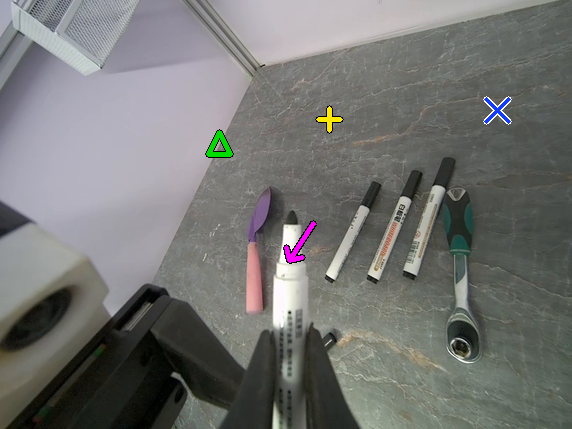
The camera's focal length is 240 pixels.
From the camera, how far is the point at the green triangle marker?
66.8 centimeters

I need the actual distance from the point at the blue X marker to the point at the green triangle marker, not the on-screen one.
58.8 centimeters

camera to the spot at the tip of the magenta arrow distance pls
8.3 centimeters

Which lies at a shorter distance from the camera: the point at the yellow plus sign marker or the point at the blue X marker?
The point at the blue X marker

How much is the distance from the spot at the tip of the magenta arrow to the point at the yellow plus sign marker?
38.8 centimeters

